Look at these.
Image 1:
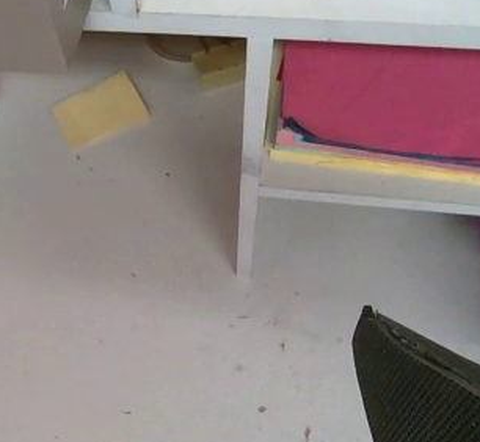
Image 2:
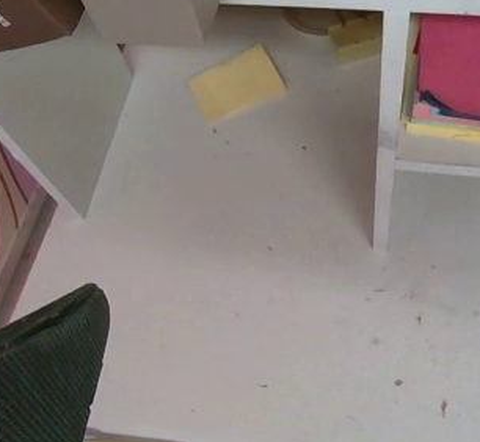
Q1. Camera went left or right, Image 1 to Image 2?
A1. left

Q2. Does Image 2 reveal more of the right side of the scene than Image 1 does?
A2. no

